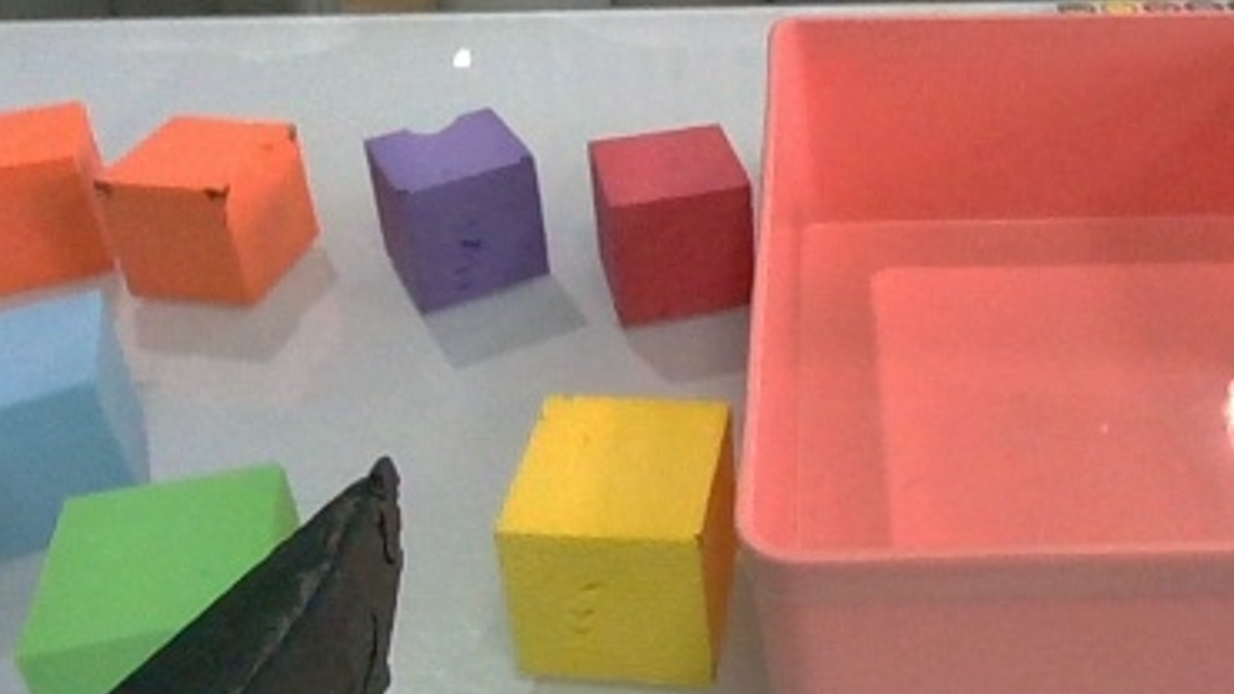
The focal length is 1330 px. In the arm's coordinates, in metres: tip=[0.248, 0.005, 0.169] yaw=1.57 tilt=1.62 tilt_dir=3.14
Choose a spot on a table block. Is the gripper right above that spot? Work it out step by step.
Table block: pixel (21, 422)
Where the gripper would land: below the picture
Error right in the picture ~ -0.267 m
Error up in the picture ~ 0.272 m
Picture right, in the arm's axes = (cos(yaw), sin(yaw)) = (cos(1.57), sin(1.57)) = (0.001, 1.000)
Picture up, in the arm's axes = (-sin(yaw), cos(yaw)) = (-1.000, 0.001)
Move = error right * picture right + error up * picture up = -0.267 * (0.001, 1.000) + 0.272 * (-1.000, 0.001) = (-0.272, -0.267) m
New position = tip + move = (0.248, 0.005) + (-0.272, -0.267) = (-0.024, -0.262) m
Distance to move = sqrt((-0.272)**2 + (-0.267)**2) = 0.381 m
Lined up (within 0.02 m)? 0.381 >= 0.02, so no
